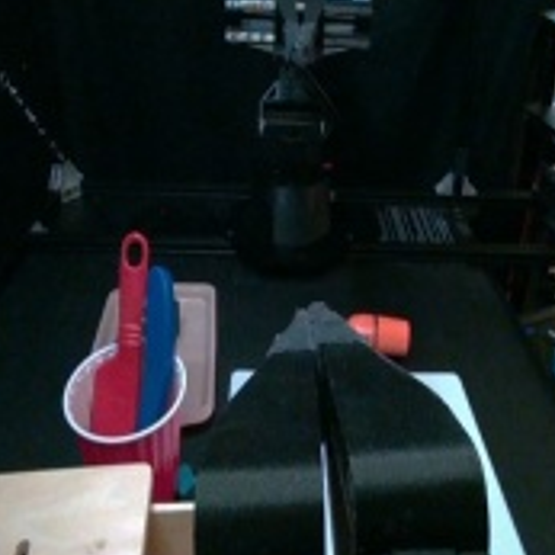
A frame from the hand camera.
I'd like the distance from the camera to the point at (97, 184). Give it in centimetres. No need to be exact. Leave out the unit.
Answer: 103
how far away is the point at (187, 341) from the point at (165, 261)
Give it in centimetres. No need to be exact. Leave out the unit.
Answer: 18
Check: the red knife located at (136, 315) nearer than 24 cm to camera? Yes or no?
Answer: No
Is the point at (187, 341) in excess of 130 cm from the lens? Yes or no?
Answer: No
